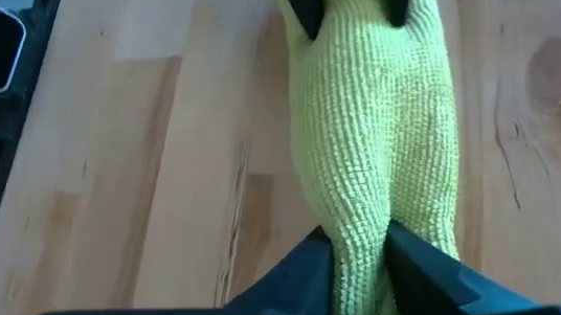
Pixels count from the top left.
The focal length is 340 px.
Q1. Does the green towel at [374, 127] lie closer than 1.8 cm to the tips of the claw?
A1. No.

